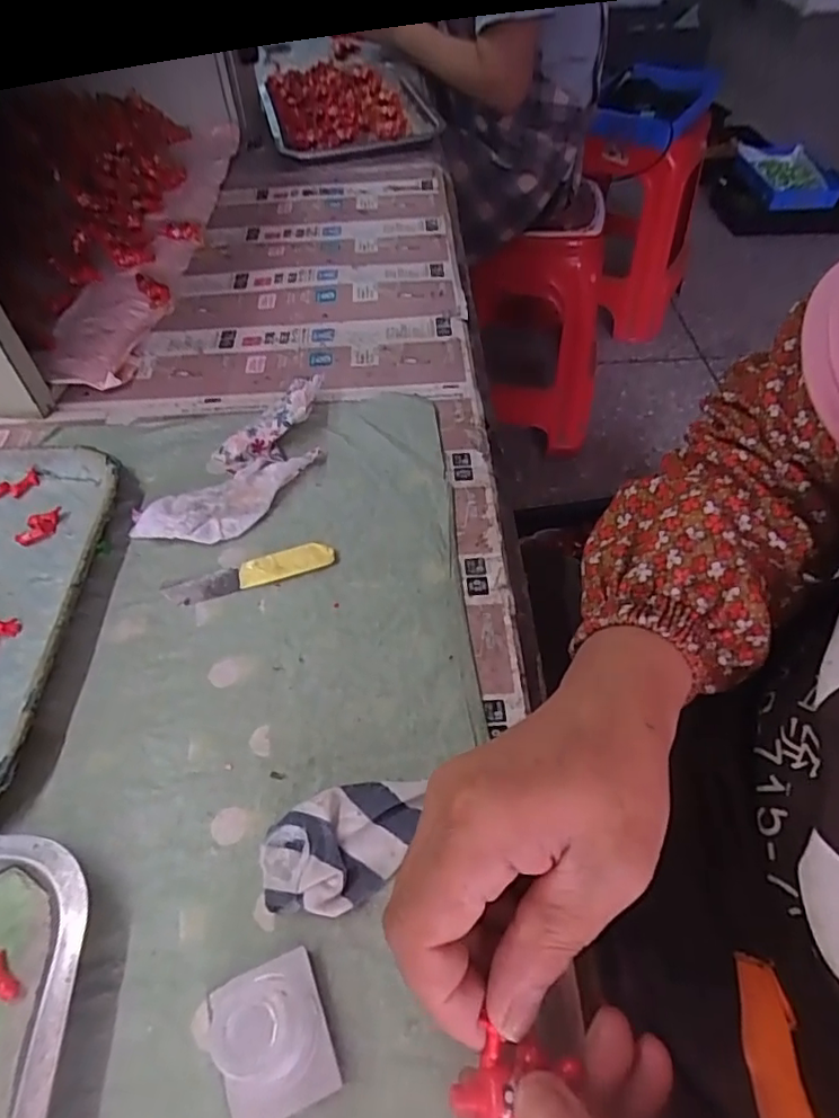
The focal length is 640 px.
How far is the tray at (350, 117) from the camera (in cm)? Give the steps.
Edges: (272, 138), (437, 116)
Actual size ≈ 22.2 cm
Size in the image = √((437 − 272)² + (138 − 116)²) = 166 px
Distance = focal length × actual size ÷ size in the image = 640 × 22.2 ÷ 166 = 85.6 cm
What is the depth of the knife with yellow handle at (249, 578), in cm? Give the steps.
Edges: (168, 599), (335, 550)
Actual size ≈ 10.9 cm
Size in the image = √((335 − 168)² + (599 − 550)²) = 174 px
Distance = focal length × actual size ÷ size in the image = 640 × 10.9 ÷ 174 = 40.1 cm
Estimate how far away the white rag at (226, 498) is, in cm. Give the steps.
Edges: (129, 533), (321, 457)
Actual size ≈ 13.9 cm
Size in the image = √((321 − 129)² + (533 − 457)²) = 206 px
Distance = focal length × actual size ÷ size in the image = 640 × 13.9 ÷ 206 = 43.2 cm
